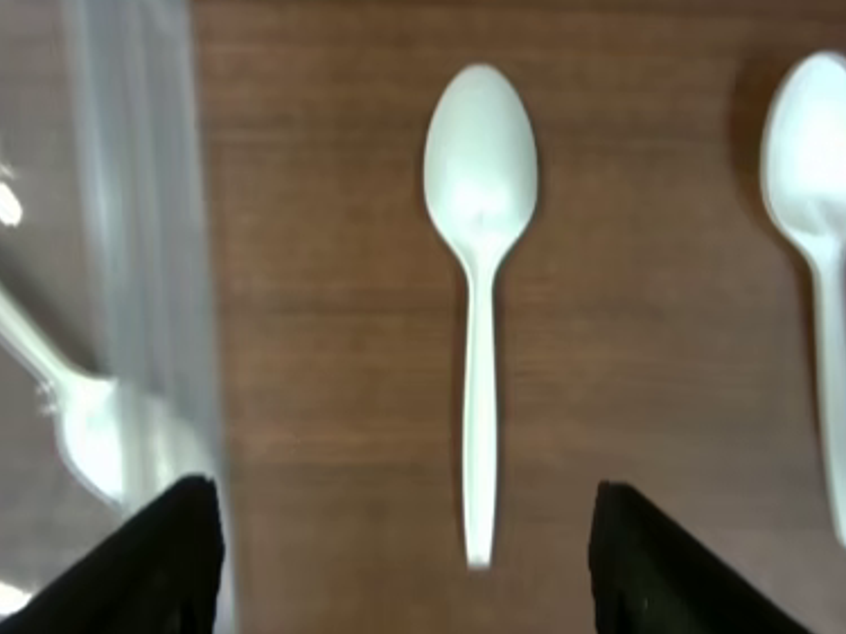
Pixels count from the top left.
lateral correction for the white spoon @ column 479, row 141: Right
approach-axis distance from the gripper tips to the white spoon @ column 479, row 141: 155 mm
